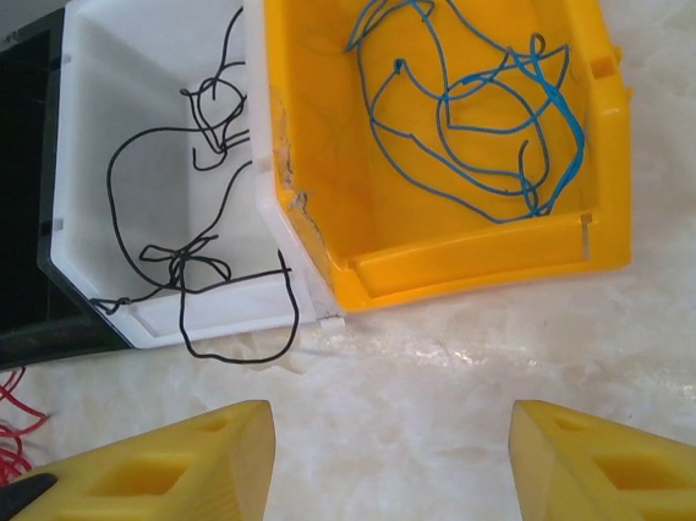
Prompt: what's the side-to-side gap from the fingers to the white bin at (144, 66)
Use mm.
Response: 143 to the left

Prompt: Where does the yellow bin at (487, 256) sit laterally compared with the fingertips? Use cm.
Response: 3.8 to the right

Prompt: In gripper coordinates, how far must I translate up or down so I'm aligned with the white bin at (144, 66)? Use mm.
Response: 44 up

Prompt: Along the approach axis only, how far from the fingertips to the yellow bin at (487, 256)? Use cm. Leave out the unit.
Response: 9.8

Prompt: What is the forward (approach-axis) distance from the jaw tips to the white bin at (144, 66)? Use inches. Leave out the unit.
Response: 9.0

